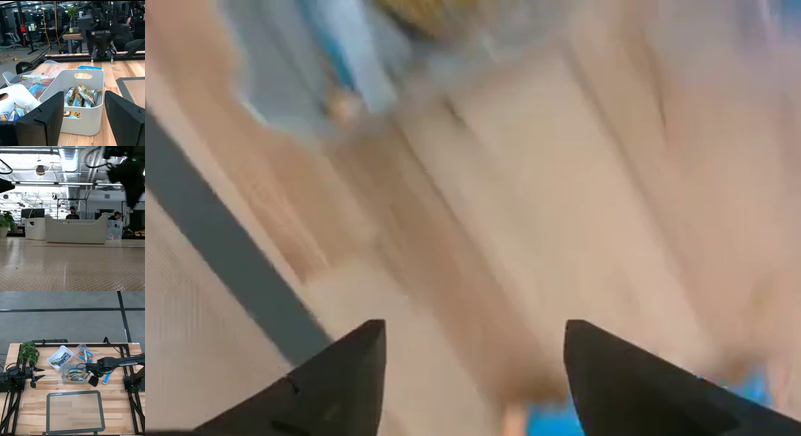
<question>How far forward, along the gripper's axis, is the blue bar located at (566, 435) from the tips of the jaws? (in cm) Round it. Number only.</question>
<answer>7</answer>
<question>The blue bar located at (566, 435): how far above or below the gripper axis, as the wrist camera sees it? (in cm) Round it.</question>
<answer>down: 9</answer>
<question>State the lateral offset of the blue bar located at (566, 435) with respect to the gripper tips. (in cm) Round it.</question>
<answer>right: 5</answer>
